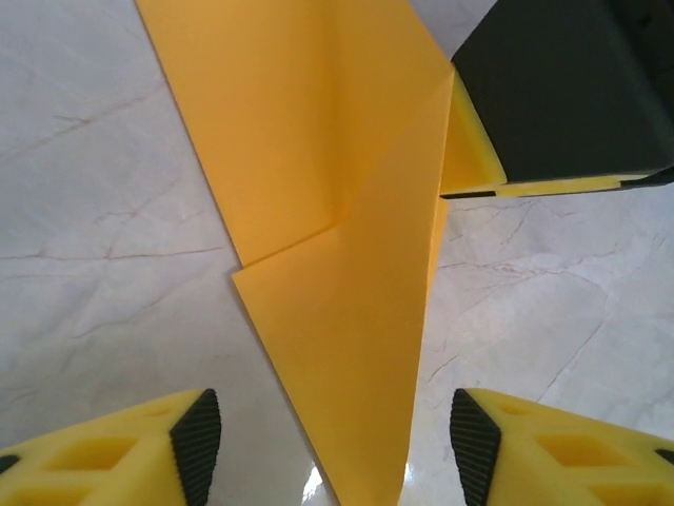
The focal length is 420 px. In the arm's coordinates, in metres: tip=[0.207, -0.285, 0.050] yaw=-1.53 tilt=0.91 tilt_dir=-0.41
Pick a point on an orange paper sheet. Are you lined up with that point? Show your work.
Orange paper sheet: at (314, 100)
Where the gripper would land if lowered straight down: (279, 409)
Gap right in the image ≈ 0.007 m
Gap up in the image ≈ 0.108 m
Image right, in the arm's axes = (cos(yaw), sin(yaw)) = (cos(-1.53), sin(-1.53)) = (0.041, -0.999)
Image up, in the arm's axes = (-sin(yaw), cos(yaw)) = (0.999, 0.041)
Move = gap right × image right + gap up × image up = 0.007 × (0.041, -0.999) + 0.108 × (0.999, 0.041) = (0.108, -0.003) m
Goal = tip + move = (0.207, -0.285) + (0.108, -0.003) = (0.315, -0.288) m
Distance to move = √(0.108² + (-0.003)²) = 0.108 m
Lined up (within 0.02 m)? 0.108 ≥ 0.02, so no
